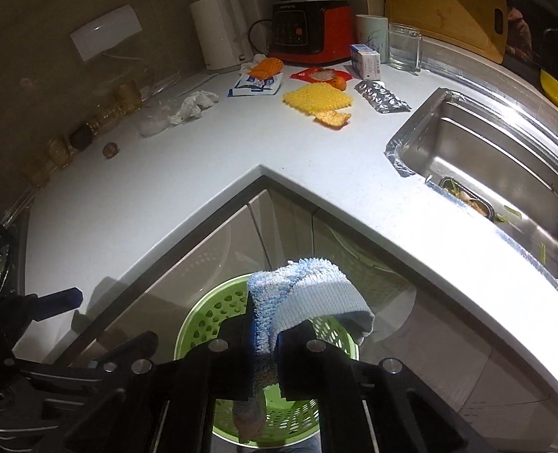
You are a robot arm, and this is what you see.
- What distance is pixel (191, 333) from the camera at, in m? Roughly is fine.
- Close to 0.35 metres.
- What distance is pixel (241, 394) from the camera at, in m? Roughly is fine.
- Close to 0.06 metres.
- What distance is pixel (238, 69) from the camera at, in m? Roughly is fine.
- Close to 0.60 metres.
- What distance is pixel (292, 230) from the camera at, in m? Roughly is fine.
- Close to 0.39 metres.
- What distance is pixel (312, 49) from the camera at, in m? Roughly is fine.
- Close to 0.48 metres.
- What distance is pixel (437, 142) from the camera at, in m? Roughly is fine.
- Close to 0.51 metres.
